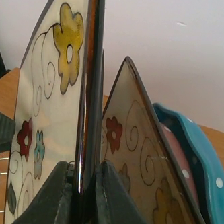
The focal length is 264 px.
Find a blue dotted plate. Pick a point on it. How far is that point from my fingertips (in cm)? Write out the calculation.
Where the fingertips would meet: at (86, 172), depth ≈ 9.6 cm
Blue dotted plate: at (200, 158), depth ≈ 19.4 cm
Ahead = object depth - fingertip depth = 19.4 - 9.6 = 9.8 cm
Right of the fingertips ≈ 8.6 cm
Down from the fingertips ≈ 2.3 cm
Total distance = √(ahead² + right² + down²) = √(9.8² + 8.6² + 2.3²) = 13.2 cm
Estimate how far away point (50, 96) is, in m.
0.154
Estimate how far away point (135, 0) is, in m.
0.405
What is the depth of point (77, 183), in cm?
8.1
